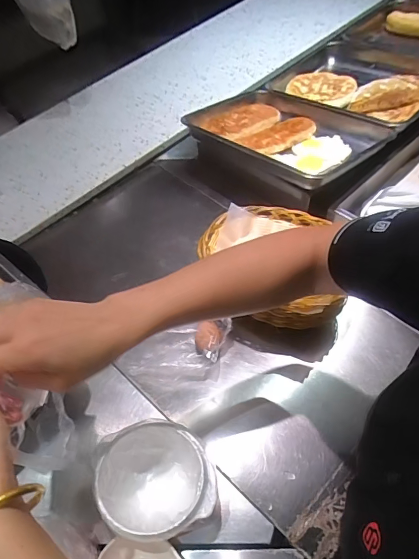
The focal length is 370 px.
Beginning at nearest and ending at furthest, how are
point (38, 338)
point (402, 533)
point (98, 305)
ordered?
point (402, 533) → point (38, 338) → point (98, 305)

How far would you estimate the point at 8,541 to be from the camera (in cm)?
22.4

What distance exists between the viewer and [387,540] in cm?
20.8

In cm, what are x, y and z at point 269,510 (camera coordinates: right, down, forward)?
(7.8, 30.3, 43.0)

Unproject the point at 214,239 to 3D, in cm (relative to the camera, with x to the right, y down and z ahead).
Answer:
(0.8, -4.9, 60.3)

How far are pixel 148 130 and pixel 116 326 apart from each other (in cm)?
72.1

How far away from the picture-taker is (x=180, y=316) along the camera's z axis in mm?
350

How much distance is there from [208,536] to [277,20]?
51.97 inches

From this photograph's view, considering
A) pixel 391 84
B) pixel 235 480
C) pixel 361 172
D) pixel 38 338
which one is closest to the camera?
pixel 38 338

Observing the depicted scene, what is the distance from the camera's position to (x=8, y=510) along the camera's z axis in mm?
240

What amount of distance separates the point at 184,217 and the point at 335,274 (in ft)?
1.65

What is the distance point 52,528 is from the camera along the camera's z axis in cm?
38.3

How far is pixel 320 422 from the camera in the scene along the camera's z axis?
0.51 meters

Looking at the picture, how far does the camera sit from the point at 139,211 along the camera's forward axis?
834 millimetres

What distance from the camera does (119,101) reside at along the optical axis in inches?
39.62

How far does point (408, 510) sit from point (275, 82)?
975mm

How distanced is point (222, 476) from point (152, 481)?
0.09 meters

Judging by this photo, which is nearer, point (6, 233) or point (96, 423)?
point (96, 423)

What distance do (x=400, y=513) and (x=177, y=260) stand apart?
0.58 meters

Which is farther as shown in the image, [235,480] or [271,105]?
[271,105]

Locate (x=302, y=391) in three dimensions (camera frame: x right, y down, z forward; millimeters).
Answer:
(142, 176, 547)

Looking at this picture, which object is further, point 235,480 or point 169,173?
point 169,173

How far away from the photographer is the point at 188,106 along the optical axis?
1.00 meters
